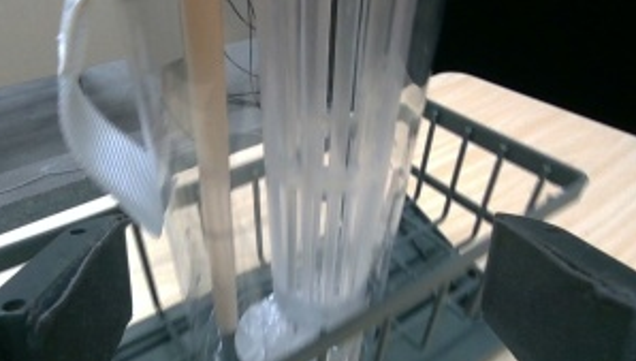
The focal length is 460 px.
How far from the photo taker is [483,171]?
1.279ft

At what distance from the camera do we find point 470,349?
0.766 ft

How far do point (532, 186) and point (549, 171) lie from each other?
16.6cm

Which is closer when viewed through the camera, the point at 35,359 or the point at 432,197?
the point at 35,359

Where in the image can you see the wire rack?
(504, 163)

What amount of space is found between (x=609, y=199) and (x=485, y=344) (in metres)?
0.198

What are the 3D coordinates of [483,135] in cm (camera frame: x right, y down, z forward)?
(8.3, -2.2, 24.8)

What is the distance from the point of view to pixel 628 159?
1.362 feet

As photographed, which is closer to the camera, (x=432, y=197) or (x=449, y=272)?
(x=449, y=272)

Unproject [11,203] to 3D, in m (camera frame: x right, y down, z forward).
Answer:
(-0.918, 0.069, 1.296)

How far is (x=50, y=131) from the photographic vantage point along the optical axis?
164.7 cm

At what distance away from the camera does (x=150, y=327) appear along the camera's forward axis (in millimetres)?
206

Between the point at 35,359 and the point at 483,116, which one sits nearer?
the point at 35,359

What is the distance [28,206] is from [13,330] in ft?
4.873

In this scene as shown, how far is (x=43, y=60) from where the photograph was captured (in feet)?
4.095

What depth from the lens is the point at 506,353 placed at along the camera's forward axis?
250 millimetres

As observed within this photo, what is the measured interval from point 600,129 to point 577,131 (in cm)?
2.3

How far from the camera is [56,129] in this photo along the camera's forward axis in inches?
65.62
